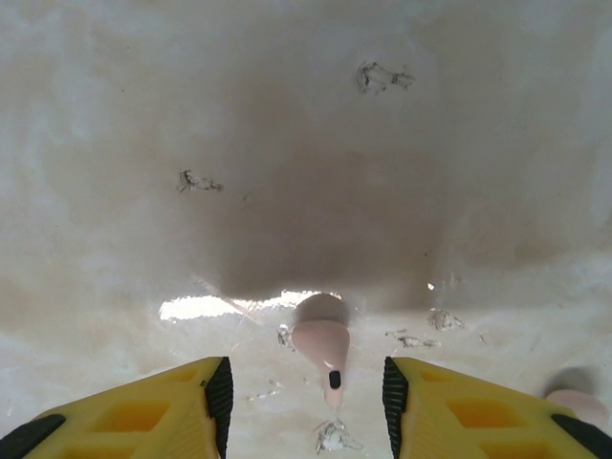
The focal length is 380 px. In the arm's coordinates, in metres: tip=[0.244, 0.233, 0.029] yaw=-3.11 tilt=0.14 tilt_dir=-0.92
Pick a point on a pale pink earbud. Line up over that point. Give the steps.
Pale pink earbud: pixel (324, 347)
Spot straight below the gripper: (313, 335)
Offset right in the image ≈ 0.004 m
Offset up in the image ≈ -0.002 m
Image right, in the arm's axes = (cos(yaw), sin(yaw)) = (cos(-3.11), sin(-3.11)) = (-1.000, -0.032)
Image up, in the arm's axes = (-sin(yaw), cos(yaw)) = (0.032, -1.000)
Move = offset right × image right + offset up × image up = 0.004 × (-1.000, -0.032) + (-0.002) × (0.032, -1.000) = (-0.004, 0.002) m
Target = tip + move = (0.244, 0.233) + (-0.004, 0.002) = (0.240, 0.235) m
Distance to move = √((-0.004)² + 0.002²) = 0.004 m
Lined up before moving (within 0.02 m)? 0.004 < 0.02, so yes
